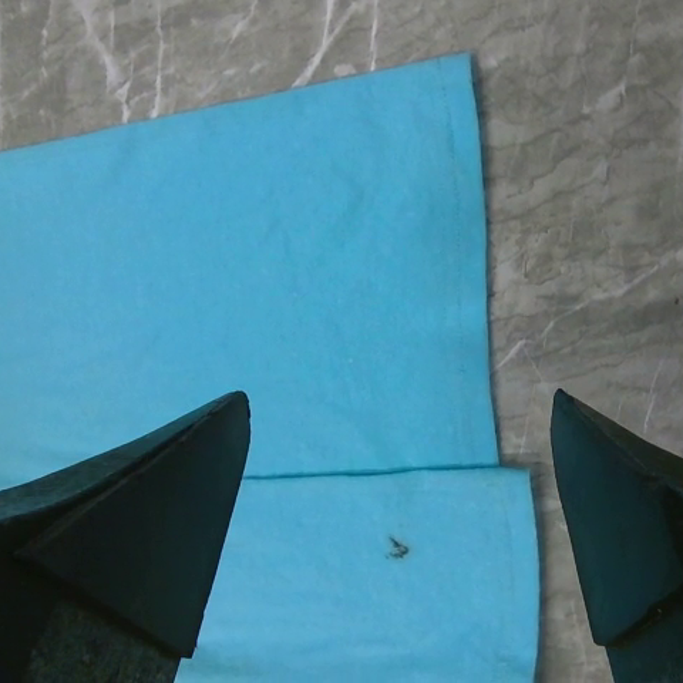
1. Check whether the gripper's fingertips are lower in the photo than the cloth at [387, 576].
no
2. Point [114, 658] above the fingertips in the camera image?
no
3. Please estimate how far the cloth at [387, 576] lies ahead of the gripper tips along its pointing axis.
0.6 cm
